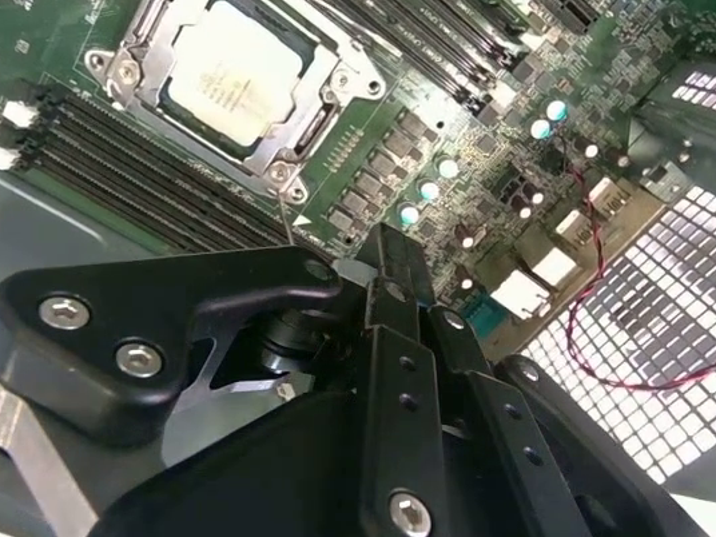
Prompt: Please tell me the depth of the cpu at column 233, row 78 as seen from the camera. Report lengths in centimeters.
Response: It's about 20.8 cm away.

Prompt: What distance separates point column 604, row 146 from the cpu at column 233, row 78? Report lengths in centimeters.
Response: approx 16.2 cm

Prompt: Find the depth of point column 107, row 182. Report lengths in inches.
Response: I'd estimate 9.1 in.

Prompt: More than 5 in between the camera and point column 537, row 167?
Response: Yes

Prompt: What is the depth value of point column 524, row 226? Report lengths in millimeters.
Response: Its depth is about 252 mm.

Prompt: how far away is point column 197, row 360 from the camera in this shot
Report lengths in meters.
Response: Somewhere near 0.094 m.

